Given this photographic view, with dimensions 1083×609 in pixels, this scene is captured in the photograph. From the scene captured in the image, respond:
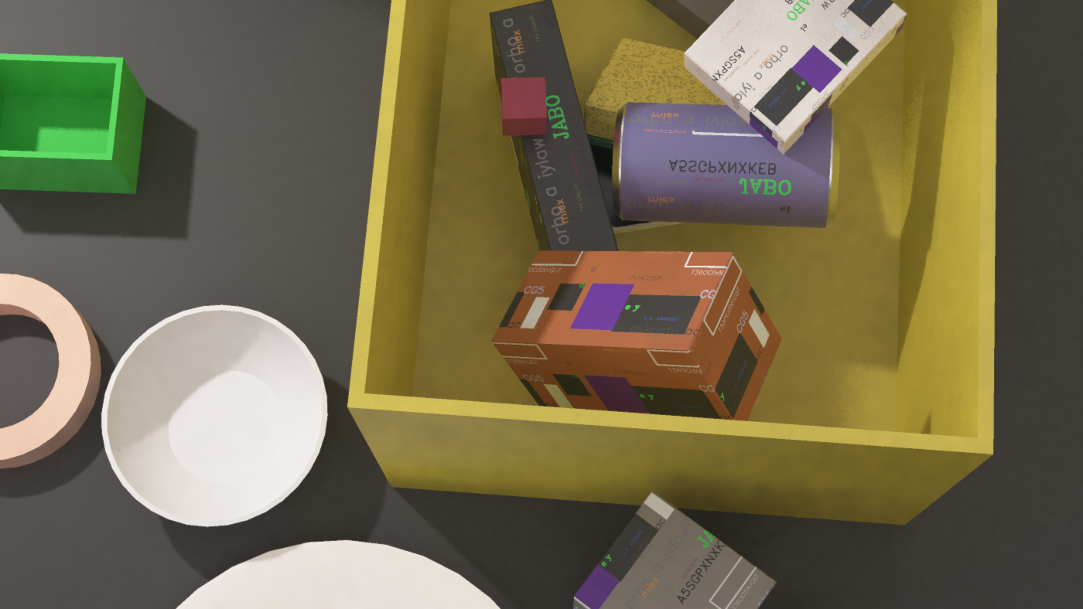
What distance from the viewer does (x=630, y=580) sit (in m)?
0.902

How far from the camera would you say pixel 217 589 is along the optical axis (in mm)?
1004

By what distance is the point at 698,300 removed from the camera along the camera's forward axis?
0.867 m

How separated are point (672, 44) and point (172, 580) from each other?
1.463 feet

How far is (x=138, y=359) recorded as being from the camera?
102.6 cm

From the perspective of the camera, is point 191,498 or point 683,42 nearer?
point 191,498

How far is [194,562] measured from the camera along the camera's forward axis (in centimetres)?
102.8

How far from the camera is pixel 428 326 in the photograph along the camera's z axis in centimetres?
106.1

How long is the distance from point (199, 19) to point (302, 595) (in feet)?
1.222

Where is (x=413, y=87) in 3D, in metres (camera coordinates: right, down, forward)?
(-0.068, -0.115, 0.942)

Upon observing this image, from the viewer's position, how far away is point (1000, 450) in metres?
1.040

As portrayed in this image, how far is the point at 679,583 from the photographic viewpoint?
902 mm

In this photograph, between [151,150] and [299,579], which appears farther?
[151,150]

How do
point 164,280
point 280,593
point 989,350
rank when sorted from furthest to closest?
point 164,280, point 280,593, point 989,350

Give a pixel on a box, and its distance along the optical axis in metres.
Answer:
(790, 58), 0.928 metres

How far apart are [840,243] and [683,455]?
251 mm

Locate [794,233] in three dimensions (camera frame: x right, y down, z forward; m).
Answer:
(0.153, -0.043, 1.074)

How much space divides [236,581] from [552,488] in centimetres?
18.8
